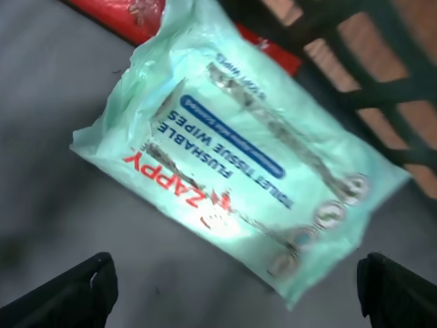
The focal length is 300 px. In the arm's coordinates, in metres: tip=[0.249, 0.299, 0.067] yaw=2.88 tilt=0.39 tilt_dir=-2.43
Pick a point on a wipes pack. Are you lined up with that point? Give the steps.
Wipes pack: pixel (240, 155)
Going straight down, the gripper lands at: (223, 236)
Offset right in the picture ≈ 0.005 m
Offset up in the picture ≈ 0.035 m
Picture right, in the arm's axes = (cos(yaw), sin(yaw)) = (cos(2.88), sin(2.88)) = (-0.966, 0.259)
Picture up, in the arm's axes = (-sin(yaw), cos(yaw)) = (-0.259, -0.966)
Move = offset right × picture right + offset up × picture up = 0.005 × (-0.966, 0.259) + 0.035 × (-0.259, -0.966) = (-0.014, -0.033) m
Goal = tip + move = (0.249, 0.299) + (-0.014, -0.033) = (0.235, 0.266) m
Length of the move = √((-0.014)² + (-0.033)²) = 0.036 m
Lined up (within 0.02 m)? 0.036 ≥ 0.02, so no
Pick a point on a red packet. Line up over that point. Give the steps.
Red packet: pixel (117, 17)
Going straight down, the gripper lands at: (223, 236)
Offset right in the picture ≈ -0.039 m
Offset up in the picture ≈ 0.087 m
Picture right, in the arm's axes = (cos(yaw), sin(yaw)) = (cos(2.88), sin(2.88)) = (-0.966, 0.259)
Picture up, in the arm's axes = (-sin(yaw), cos(yaw)) = (-0.259, -0.966)
Move = offset right × picture right + offset up × picture up = -0.039 × (-0.966, 0.259) + 0.087 × (-0.259, -0.966) = (0.015, -0.094) m
Goal = tip + move = (0.249, 0.299) + (0.015, -0.094) = (0.264, 0.205) m
Length of the move = √(0.015² + (-0.094)²) = 0.095 m
Lined up before moving (within 0.02 m)? 0.095 ≥ 0.02, so no
